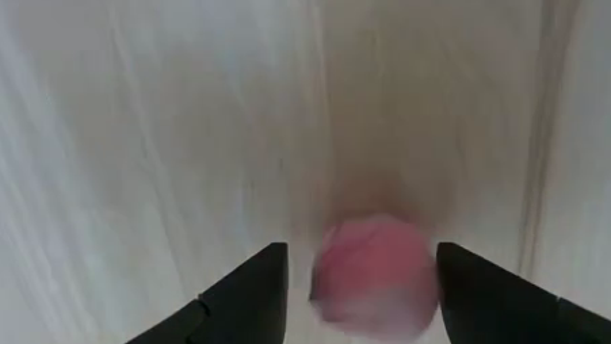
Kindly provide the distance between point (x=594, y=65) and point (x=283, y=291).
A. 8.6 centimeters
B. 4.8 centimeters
A.
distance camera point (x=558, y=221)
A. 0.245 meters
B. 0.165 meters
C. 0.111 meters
C.
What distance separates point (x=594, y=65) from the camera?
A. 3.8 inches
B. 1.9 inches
A.
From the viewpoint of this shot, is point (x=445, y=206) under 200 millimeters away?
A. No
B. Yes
B.
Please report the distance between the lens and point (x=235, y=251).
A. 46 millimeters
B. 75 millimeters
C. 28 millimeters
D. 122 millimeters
D.
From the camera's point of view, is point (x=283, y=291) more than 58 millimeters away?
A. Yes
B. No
A.
